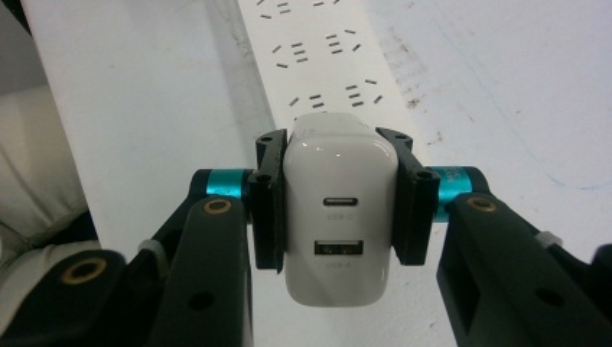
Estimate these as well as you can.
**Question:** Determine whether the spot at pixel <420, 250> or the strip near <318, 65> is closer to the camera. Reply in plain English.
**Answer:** The spot at pixel <420, 250> is closer.

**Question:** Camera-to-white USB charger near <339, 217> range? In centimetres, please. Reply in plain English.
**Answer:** 9.4 centimetres from the camera.

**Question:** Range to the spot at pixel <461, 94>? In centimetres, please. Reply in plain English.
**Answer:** Roughly 24.4 centimetres from the viewpoint.

